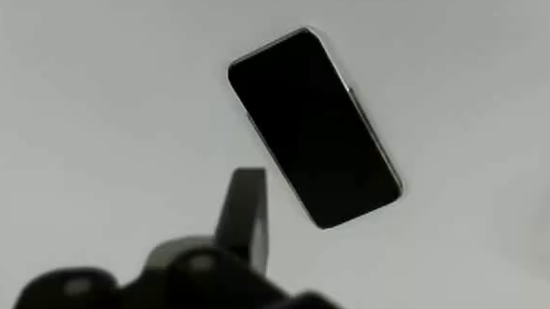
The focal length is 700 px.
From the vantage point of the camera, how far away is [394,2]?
0.462 metres

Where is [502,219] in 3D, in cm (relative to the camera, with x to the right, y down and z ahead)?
(17.3, 4.9, 52.5)

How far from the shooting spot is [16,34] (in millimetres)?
506

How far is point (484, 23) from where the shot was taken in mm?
460

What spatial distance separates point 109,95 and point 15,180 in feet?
0.360

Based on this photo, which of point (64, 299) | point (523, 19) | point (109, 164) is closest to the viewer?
point (64, 299)

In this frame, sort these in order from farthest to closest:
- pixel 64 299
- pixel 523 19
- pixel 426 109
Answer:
pixel 426 109 → pixel 523 19 → pixel 64 299

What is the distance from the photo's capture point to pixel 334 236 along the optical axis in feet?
1.804

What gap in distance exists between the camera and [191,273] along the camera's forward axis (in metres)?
0.115

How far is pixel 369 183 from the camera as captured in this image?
1.707 ft

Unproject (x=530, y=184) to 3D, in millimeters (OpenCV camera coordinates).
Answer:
(189, 22, 509)

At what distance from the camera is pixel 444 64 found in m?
0.477

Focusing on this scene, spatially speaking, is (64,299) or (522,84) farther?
(522,84)

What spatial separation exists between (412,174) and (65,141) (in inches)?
10.28

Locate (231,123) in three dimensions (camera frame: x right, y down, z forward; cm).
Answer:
(-3.2, -2.3, 51.7)

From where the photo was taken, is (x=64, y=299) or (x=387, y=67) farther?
(x=387, y=67)

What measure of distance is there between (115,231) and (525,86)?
1.093 feet

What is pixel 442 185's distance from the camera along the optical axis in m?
0.519

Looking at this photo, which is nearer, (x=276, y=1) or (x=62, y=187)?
(x=276, y=1)

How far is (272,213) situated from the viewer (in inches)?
21.56

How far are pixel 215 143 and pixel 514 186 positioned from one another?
0.224m

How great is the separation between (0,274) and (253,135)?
0.252 meters

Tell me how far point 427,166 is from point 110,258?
0.265 metres
